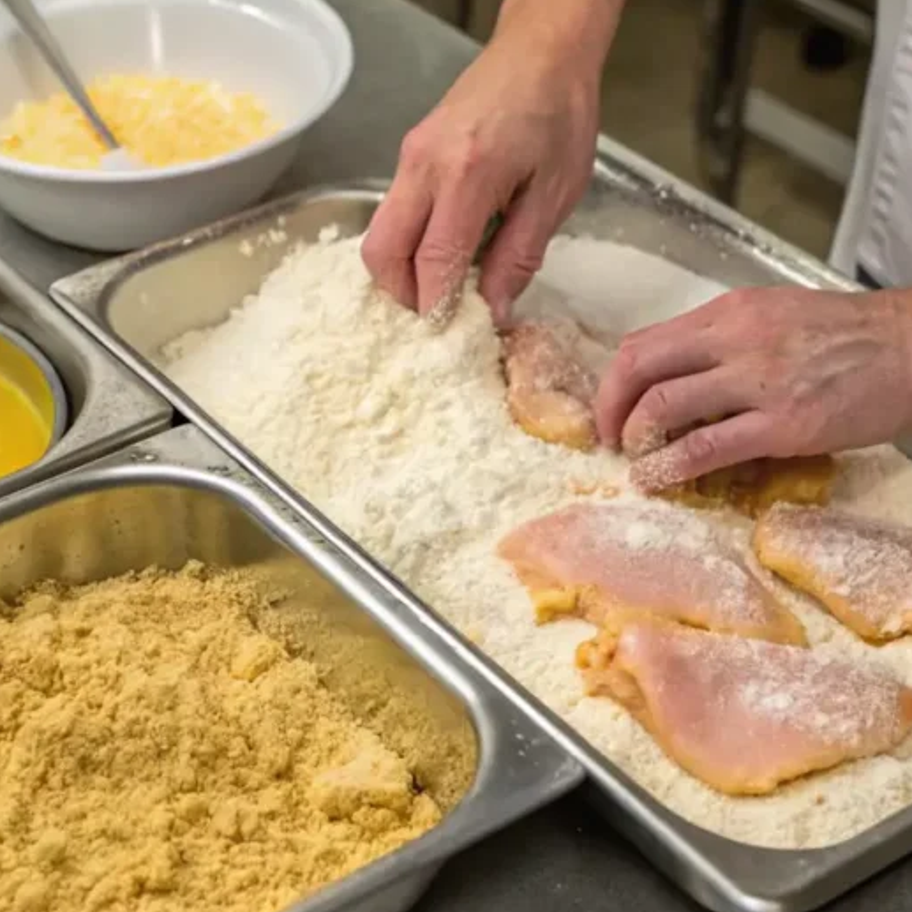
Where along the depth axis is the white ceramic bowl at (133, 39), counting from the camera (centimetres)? 120.8 cm.
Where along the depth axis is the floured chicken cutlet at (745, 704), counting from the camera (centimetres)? 86.2 cm.
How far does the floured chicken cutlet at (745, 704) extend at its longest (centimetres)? 12.2 cm.
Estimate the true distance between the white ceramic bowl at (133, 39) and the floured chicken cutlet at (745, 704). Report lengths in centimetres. 52.2 cm.
